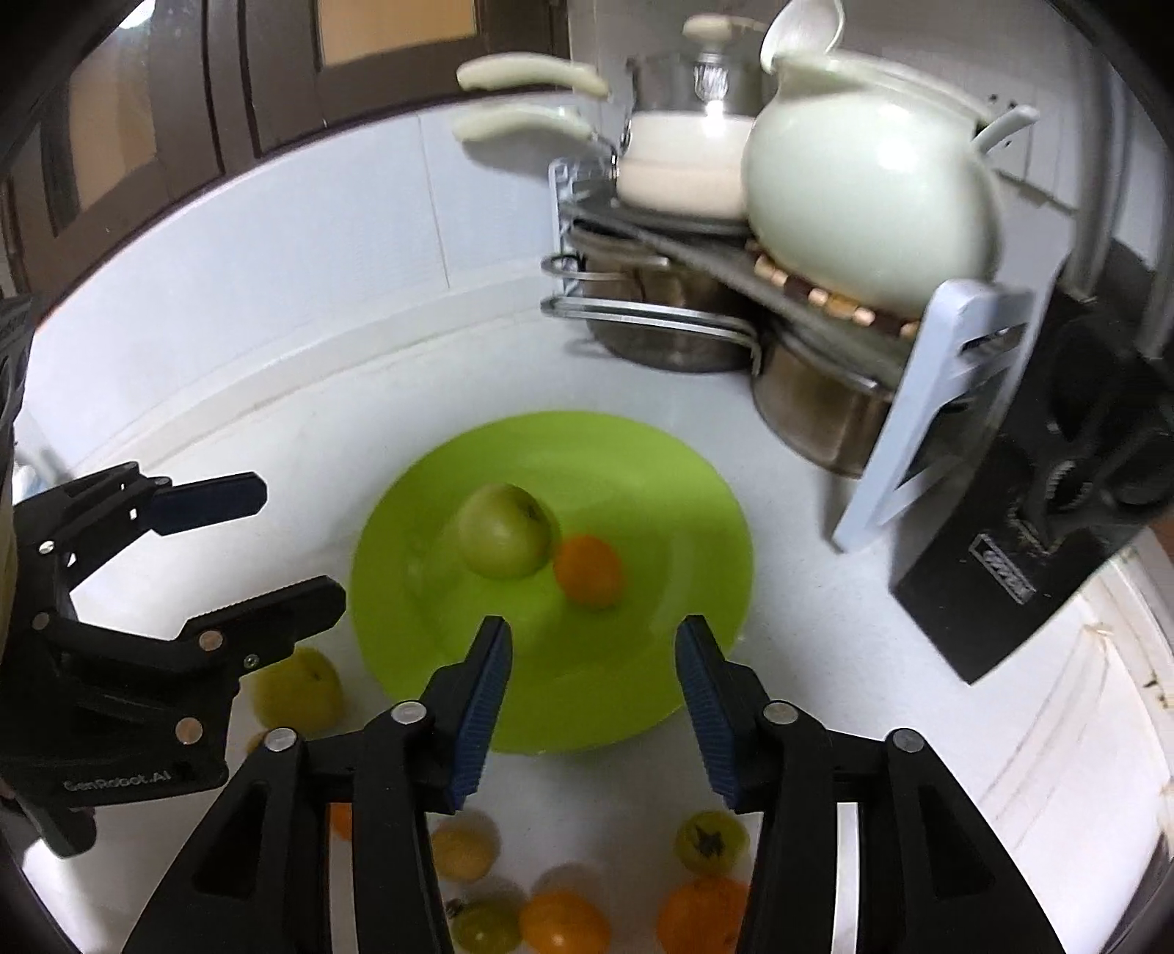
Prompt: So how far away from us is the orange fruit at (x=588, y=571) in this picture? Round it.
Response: Around 22 centimeters

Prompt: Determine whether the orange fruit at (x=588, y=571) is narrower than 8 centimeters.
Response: Yes

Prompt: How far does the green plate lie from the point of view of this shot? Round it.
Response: Around 20 centimeters

